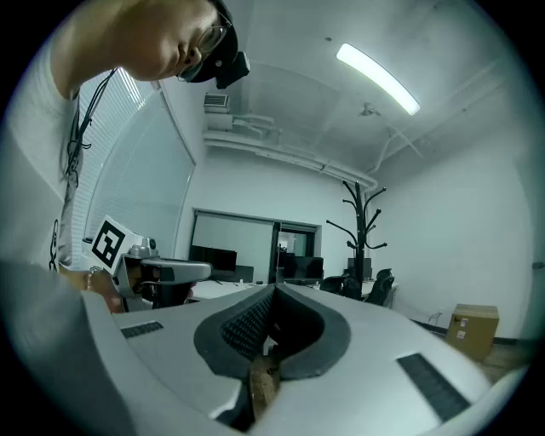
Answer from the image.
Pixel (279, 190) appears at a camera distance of 7.7 ft.
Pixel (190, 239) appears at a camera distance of 6.3 ft.
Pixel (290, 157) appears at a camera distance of 7.1 ft.
